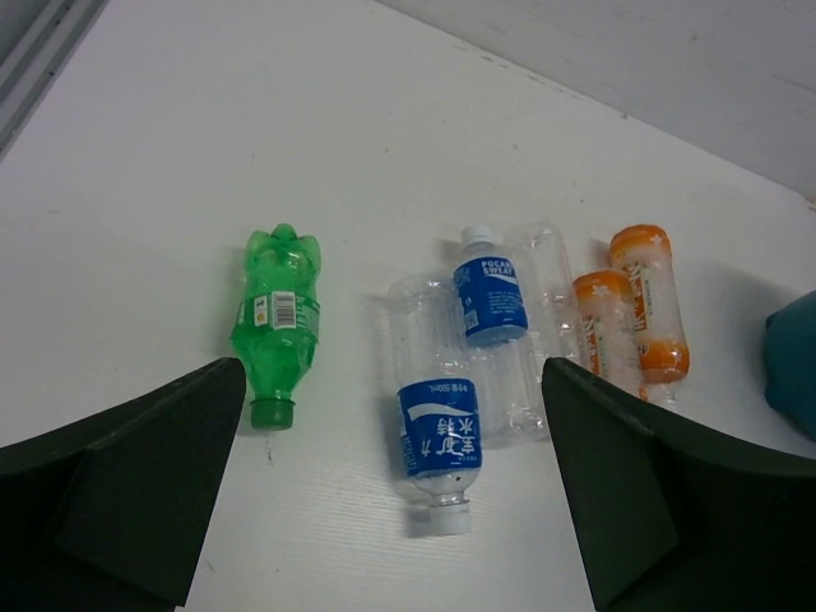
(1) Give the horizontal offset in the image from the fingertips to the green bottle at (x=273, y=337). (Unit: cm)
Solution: Laterally, the green bottle at (x=273, y=337) lies away from the gripper tips by 9.2 centimeters to the left.
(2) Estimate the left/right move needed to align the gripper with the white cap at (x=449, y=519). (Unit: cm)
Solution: Relative to the jaws, the side-to-side position of the white cap at (x=449, y=519) is 3.4 centimeters to the right.
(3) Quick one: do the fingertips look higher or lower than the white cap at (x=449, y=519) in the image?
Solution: In the image, the fingertips appear higher than the white cap at (x=449, y=519).
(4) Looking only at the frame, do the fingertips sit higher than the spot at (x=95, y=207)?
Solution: No.
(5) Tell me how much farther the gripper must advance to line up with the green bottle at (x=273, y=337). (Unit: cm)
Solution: Counting only the direction the gripper points, the green bottle at (x=273, y=337) is ahead of the jaw tips by 12.9 centimeters.
